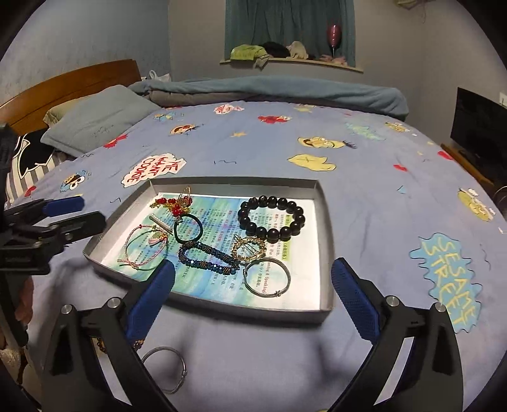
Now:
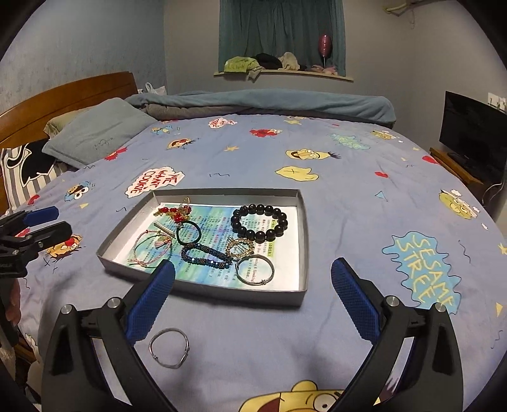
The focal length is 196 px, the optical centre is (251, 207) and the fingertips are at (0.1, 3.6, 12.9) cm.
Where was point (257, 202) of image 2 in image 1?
[268, 193]
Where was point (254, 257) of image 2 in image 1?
[265, 261]
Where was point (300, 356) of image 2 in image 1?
[319, 385]
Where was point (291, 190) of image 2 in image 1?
[308, 181]
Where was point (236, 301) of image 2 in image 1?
[245, 317]
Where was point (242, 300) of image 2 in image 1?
[252, 316]
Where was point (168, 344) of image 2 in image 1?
[162, 366]
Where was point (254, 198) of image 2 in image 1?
[265, 189]
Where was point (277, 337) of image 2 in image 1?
[293, 364]
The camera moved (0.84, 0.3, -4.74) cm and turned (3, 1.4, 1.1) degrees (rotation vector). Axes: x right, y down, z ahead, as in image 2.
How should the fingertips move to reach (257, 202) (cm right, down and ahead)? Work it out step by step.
Same point in image 1: (268, 193)
Lens distortion: small
With the camera's turn undone = (268, 193) rotated by (-3, -1.4, -1.1) degrees = (263, 203)
Parallax in x = 263 - 257 = 6 px, too small to triangulate
Depth ≈ 34.1 cm
Right of the camera = (x - centre x) · depth / focal length = (257 - 251) · 34.1 / 196 = 1.0 cm
Down from the camera = (y - centre y) · depth / focal length = (202 - 207) · 34.1 / 196 = -0.9 cm
From the fingertips = (right, down, depth) - fingertips = (1.0, -0.9, 34.1) - (0.1, 3.6, 12.9) = (0.9, -4.5, 21.2) cm
Between the fingers? no
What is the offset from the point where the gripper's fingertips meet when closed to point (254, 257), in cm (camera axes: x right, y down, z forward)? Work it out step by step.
Same point in image 1: (265, 261)
Lens distortion: small
With the camera's turn undone = (265, 261) rotated by (-3, -1.4, -1.1) degrees = (262, 272)
Parallax in y = 272 - 257 = 15 px
Pixels from centre = 272 - 207 = 65 px
Depth = (focal length · move down - pixels from centre · move ahead) / parallax = (196 · 0.3 - 65 · (-4.74)) / 15 = (58.8 - (-308.1)) / 15 = 366.9 / 15 = 24.5 cm
Right of the camera ≈ 0.4 cm
Down from the camera ≈ 6.4 cm
From the fingertips = (right, down, depth) - fingertips = (0.4, 6.4, 24.5) - (0.1, 3.6, 12.9) = (0.3, 2.8, 11.6) cm
Between the fingers? no
